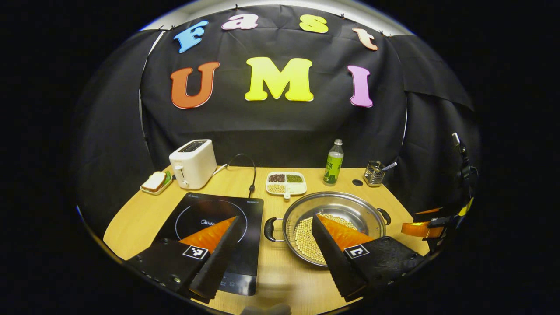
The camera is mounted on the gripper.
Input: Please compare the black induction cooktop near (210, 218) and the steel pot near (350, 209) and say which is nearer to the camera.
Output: the black induction cooktop
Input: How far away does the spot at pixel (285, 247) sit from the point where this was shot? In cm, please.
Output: 28.0 centimeters
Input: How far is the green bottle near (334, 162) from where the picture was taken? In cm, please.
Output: 49.5 centimeters
